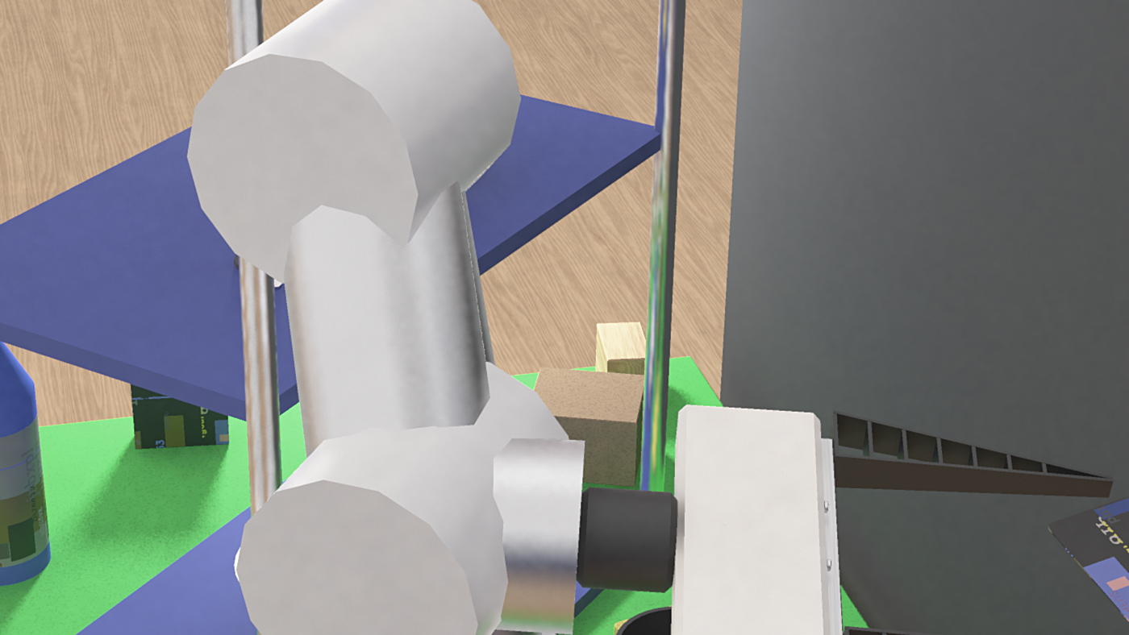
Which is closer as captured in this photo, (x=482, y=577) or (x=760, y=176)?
(x=482, y=577)

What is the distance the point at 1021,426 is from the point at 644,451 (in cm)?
32.1

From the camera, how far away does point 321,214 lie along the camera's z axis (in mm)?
973

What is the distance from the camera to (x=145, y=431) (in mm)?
1756

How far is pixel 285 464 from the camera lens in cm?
174.8

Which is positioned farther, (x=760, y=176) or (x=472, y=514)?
(x=760, y=176)

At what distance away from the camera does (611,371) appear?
1.819 meters

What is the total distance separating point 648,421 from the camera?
1603mm

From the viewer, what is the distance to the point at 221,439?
176.9cm

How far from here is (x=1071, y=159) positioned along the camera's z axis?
1281mm

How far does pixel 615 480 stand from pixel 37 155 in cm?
295.8

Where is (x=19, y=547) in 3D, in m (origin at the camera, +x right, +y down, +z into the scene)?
(-0.371, 0.157, 1.589)

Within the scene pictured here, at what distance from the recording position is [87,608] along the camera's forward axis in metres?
1.574

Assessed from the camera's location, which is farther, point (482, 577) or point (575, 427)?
point (575, 427)

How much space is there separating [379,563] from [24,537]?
730 mm

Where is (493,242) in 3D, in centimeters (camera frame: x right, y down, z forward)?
(-4.1, -4.3, 135.2)

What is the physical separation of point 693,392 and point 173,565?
46.6cm
